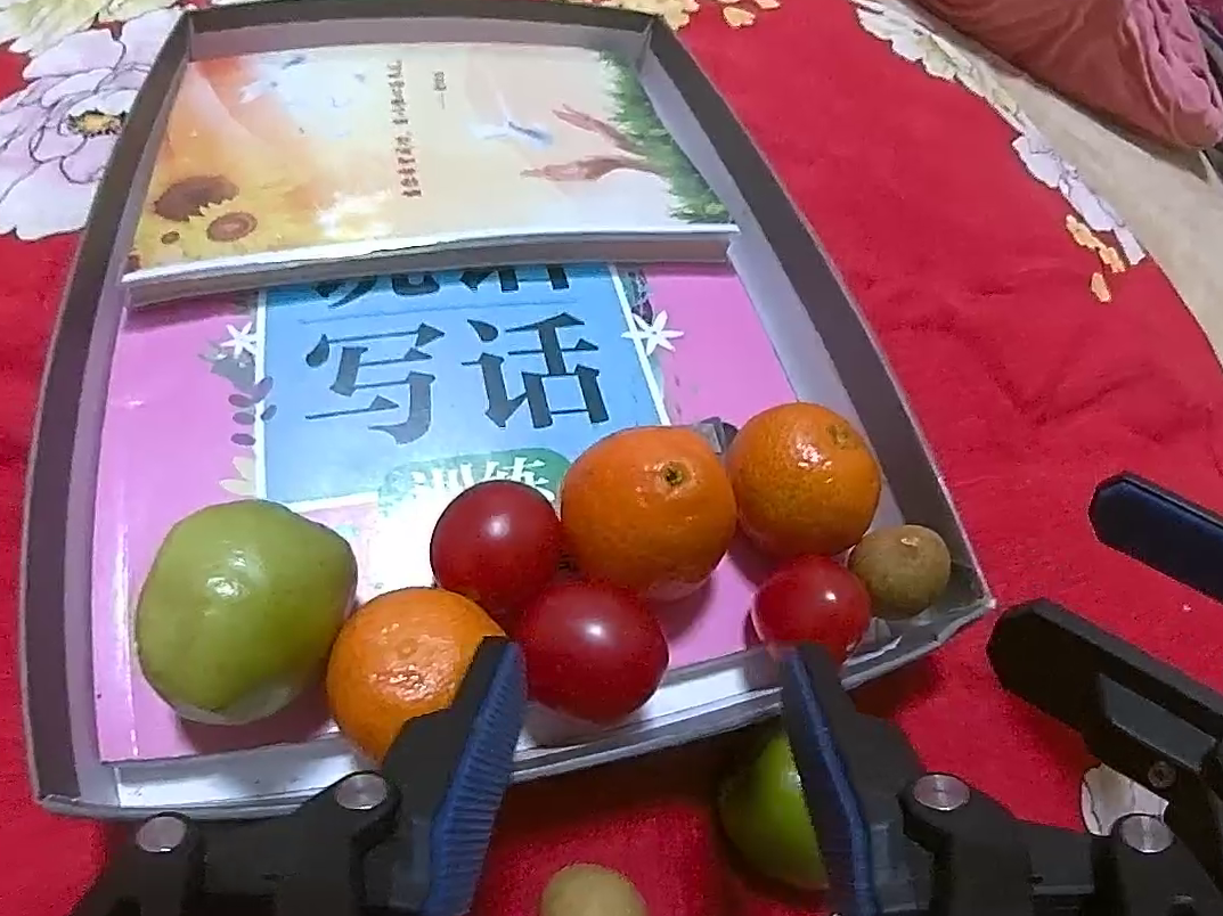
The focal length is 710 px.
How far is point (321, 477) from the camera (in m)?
0.164
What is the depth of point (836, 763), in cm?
8.3
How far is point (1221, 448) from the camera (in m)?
0.311
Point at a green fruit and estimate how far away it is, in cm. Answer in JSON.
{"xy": [246, 593], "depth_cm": 11.1}
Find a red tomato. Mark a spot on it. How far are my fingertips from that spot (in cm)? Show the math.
Where the fingertips would meet: at (658, 659), depth: about 13.1 cm
Red tomato: at (594, 649), depth: about 13.9 cm
Forward = object depth - fingertip depth = 13.9 - 13.1 = 0.8 cm
Right of the fingertips: about -1.3 cm
Down from the fingertips: about 0.0 cm
Straight-line distance = sqrt(forward^2 + right^2 + down^2) = sqrt(0.8^2 + (-1.3)^2 + 0.0^2) = 1.5 cm
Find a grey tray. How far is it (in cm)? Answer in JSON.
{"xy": [829, 357], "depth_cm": 22.3}
